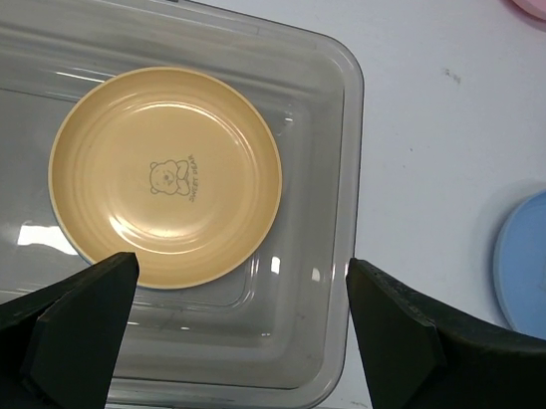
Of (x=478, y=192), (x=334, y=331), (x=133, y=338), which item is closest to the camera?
(x=334, y=331)

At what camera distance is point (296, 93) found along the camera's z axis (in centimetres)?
41.9

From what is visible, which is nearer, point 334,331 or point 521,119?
point 334,331

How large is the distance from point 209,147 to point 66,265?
0.166 meters

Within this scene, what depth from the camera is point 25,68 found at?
360mm

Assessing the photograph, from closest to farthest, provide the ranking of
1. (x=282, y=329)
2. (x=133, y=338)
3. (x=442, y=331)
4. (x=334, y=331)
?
(x=442, y=331) → (x=334, y=331) → (x=133, y=338) → (x=282, y=329)

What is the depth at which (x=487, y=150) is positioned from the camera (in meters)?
0.471

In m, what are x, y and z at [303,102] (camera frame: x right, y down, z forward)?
(0.032, -0.107, 0.421)

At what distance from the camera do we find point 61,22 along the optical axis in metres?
0.364

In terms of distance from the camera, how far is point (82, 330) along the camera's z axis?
0.101 metres

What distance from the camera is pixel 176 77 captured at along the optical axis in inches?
13.86

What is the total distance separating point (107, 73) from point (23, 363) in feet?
1.179

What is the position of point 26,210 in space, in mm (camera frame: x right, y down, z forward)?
(-219, 5, 336)

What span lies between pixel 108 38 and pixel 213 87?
11.5 cm

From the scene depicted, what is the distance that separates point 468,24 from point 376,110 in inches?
7.24

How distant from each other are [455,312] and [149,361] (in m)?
0.314

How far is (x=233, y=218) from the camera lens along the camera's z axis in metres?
0.355

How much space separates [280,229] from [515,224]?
27.4 centimetres

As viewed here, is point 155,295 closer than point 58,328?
No

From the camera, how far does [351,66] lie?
34.1 centimetres

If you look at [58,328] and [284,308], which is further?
[284,308]

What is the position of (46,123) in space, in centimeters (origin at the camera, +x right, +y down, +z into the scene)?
(-21.0, -7.5, 35.4)

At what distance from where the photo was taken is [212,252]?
34.4cm
